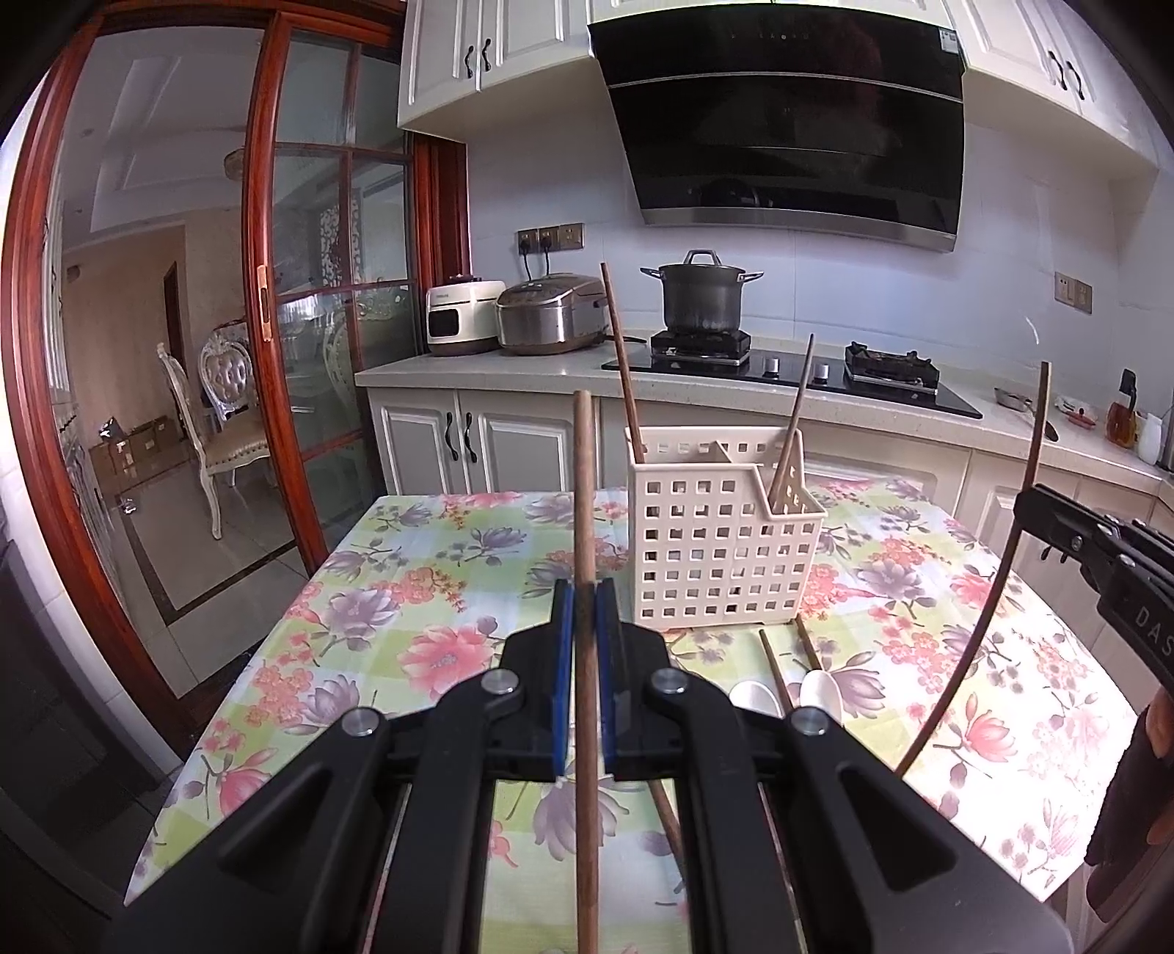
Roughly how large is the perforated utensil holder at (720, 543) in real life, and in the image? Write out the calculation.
True size ≈ 16.1 cm
Edge pixels: (724, 428), (730, 624)
Size in the image = √((730 - 724)² + (624 - 428)²) = 196 px
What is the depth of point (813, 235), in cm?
103.3
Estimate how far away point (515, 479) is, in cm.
110.0
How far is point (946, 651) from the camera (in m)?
0.281
